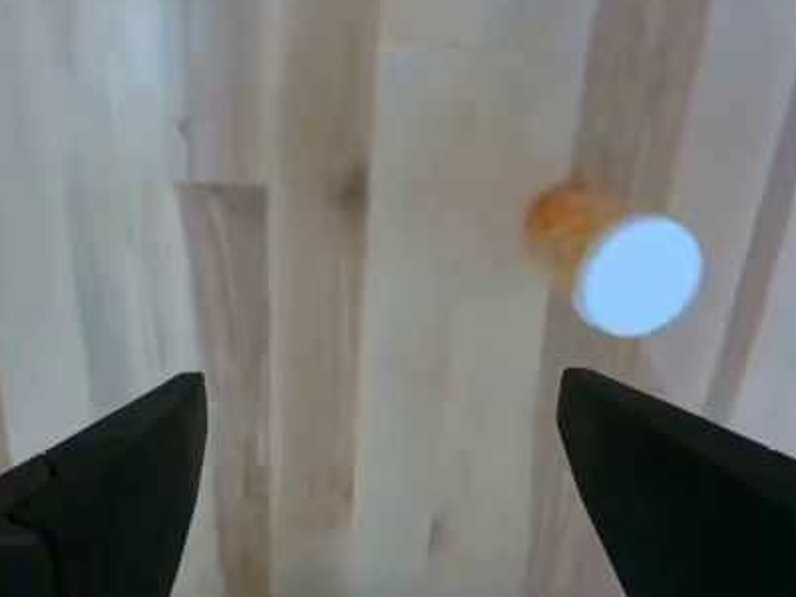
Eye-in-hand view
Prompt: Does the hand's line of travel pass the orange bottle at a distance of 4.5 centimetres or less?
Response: no

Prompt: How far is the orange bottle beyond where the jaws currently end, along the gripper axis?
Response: roughly 11.1 centimetres

